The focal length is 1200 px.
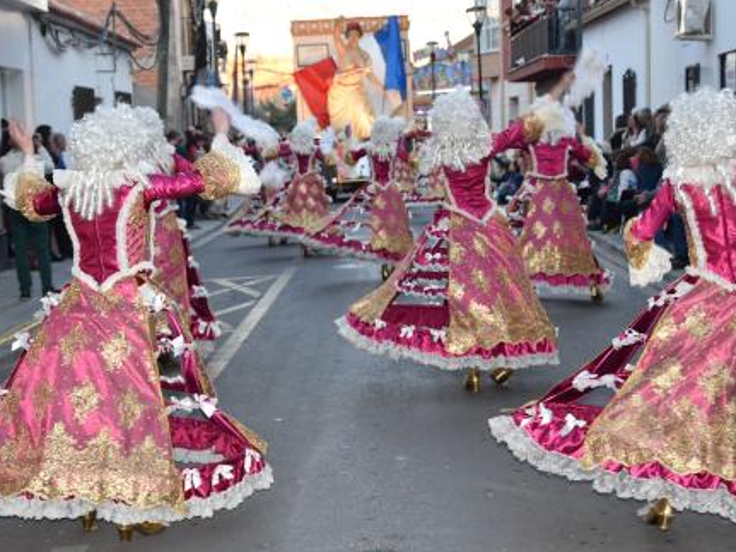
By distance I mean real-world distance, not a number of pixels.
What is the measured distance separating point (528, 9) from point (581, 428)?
30046 mm

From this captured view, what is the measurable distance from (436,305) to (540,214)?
3960mm

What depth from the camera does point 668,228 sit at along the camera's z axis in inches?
622

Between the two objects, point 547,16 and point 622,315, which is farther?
point 547,16

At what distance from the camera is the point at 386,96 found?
72.4 feet

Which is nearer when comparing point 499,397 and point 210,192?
point 210,192

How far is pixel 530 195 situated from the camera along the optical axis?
489 inches

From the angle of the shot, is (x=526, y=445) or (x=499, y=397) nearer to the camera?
(x=526, y=445)

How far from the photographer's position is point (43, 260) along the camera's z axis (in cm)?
1297

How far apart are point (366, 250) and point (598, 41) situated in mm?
17397

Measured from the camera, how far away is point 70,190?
17.4ft

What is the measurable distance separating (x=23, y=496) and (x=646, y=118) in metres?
14.3

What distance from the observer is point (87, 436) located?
5039mm

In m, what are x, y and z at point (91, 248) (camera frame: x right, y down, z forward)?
(-1.23, -0.12, 5.33)

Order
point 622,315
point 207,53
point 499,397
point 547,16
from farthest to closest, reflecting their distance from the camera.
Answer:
point 207,53 → point 547,16 → point 622,315 → point 499,397

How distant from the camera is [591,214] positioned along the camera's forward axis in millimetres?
20248

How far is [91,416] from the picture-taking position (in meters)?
5.06

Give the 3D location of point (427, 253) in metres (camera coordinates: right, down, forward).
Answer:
(0.42, -0.16, 8.47)

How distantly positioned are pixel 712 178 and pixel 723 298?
51 cm

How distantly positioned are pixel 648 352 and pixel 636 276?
403 mm

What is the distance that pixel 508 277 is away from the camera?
7.91 metres

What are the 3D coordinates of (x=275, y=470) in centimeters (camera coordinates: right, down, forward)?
(-49, 102, 632)

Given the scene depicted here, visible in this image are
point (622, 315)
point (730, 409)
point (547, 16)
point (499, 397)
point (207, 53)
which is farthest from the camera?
point (207, 53)
